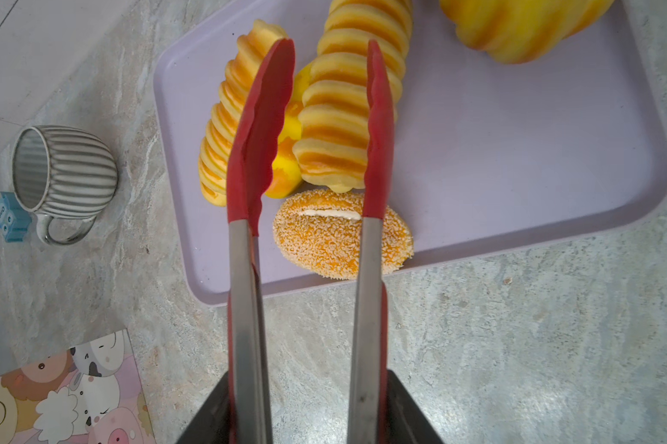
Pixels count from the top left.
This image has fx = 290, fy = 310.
Measured against the lilac tray at pixel (534, 146), does the braided loaf sit left or right in the frame?
Options: left | right
Answer: left
Moving the braided loaf horizontally to reach the ribbed grey mug: right or left?
Options: left | right
Answer: left
Look at the lilac tray at pixel (534, 146): is the sesame bun to its left or its right in the photo?
Options: right | left
Answer: left
To reach where the sesame bun sits, must the ribbed grey mug move closer to the camera or farther from the camera?
Options: closer | farther
Answer: closer
Up or down: where is the ribbed grey mug in the image relative to the braided loaf?
Options: down | up
Answer: down
The sesame bun doesn't move. Which direction in the frame, up or down, does the ribbed grey mug have to travel to reach it?
Options: up | down
Answer: down
For the braided loaf to reach the ribbed grey mug, which depth direction relative to the camera is needed: farther or closer?
Options: closer | farther
Answer: farther
